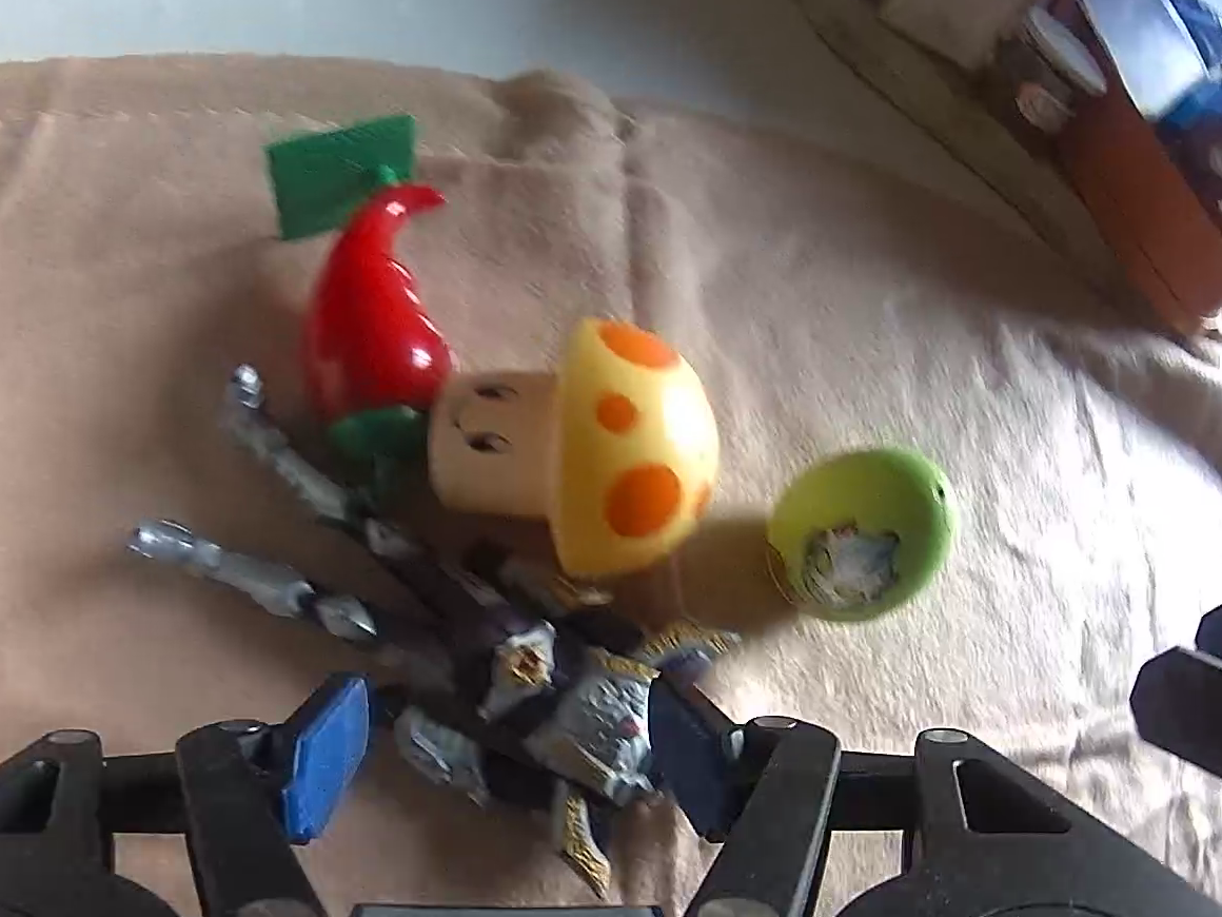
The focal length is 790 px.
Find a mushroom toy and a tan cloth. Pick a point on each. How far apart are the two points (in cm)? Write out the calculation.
Mushroom toy: pixel (602, 446), depth ≈ 16.6 cm
Tan cloth: pixel (81, 217), depth ≈ 21.9 cm
Difference across the image ≈ 18.2 cm
Depth difference = 21.9 - 16.6 = 5.3 cm
Total distance = √(difference across the image² + depth difference²) = √(18.2² + 5.3²) = 19.0 cm
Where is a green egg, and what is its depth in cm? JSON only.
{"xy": [865, 526], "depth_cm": 18.3}
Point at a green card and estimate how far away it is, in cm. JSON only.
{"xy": [320, 174], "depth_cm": 21.2}
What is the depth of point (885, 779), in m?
0.09
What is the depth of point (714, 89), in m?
0.31
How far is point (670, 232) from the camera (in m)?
0.26
